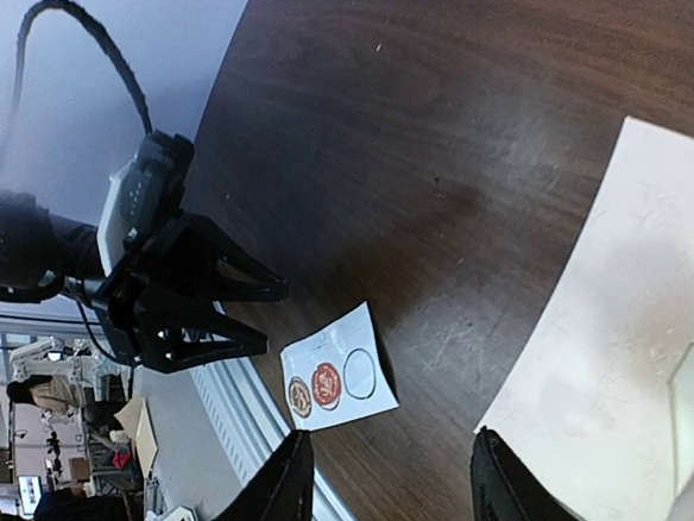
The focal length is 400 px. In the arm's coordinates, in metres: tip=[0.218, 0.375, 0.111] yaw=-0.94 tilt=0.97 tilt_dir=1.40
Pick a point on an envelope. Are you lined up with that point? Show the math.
Envelope: at (642, 334)
Where the gripper would land, going straight down: (548, 393)
Gap right in the picture: about 0.042 m
Gap up in the picture: about 0.024 m
Picture right, in the arm's axes = (cos(yaw), sin(yaw)) = (cos(-0.94), sin(-0.94)) = (0.590, -0.808)
Picture up, in the arm's axes = (-sin(yaw), cos(yaw)) = (0.808, 0.590)
Move = gap right * picture right + gap up * picture up = 0.042 * (0.590, -0.808) + 0.024 * (0.808, 0.590) = (0.044, -0.020) m
Goal = tip + move = (0.218, 0.375) + (0.044, -0.020) = (0.262, 0.355) m
Distance to move = sqrt(0.044^2 + (-0.020)^2) = 0.048 m
Lined up (within 0.02 m)? 0.048 >= 0.02, so no
